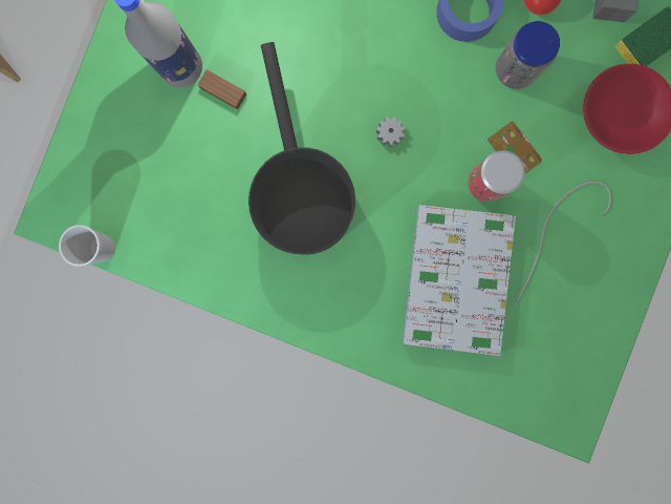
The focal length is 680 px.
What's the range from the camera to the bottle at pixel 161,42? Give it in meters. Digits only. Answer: 0.977
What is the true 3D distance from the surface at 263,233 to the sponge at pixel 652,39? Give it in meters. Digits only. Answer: 0.712
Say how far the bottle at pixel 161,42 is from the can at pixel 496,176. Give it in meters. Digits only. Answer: 0.536
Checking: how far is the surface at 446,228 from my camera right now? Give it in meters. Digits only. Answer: 1.133
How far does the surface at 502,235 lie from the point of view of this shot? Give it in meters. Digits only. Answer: 1.131
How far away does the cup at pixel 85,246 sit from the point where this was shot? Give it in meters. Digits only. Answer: 1.143
